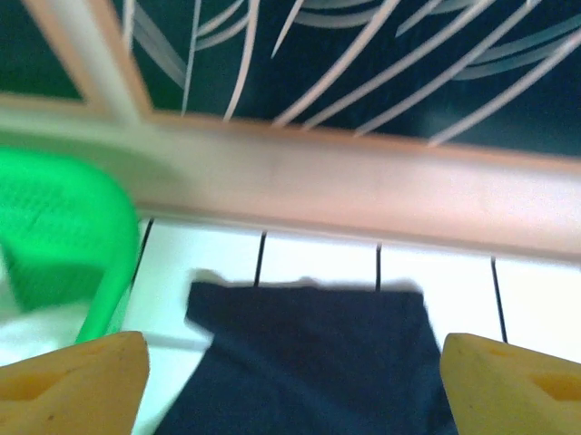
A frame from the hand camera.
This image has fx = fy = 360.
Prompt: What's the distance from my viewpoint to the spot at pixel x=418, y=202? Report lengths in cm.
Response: 27 centimeters

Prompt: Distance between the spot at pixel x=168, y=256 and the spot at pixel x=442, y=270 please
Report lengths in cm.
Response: 23 centimeters

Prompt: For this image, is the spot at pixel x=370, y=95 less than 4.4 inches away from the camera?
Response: Nope

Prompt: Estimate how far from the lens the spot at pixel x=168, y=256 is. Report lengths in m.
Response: 0.30 meters

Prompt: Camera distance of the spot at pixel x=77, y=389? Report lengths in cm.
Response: 6 centimeters

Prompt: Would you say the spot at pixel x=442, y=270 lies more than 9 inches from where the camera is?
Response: Yep

